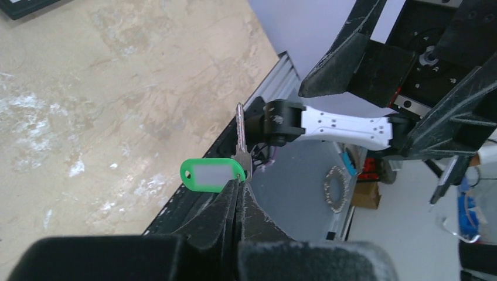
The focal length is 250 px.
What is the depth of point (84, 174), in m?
0.354
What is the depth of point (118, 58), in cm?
40.4
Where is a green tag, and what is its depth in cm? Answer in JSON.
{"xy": [206, 172], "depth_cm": 15.5}
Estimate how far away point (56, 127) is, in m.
0.337
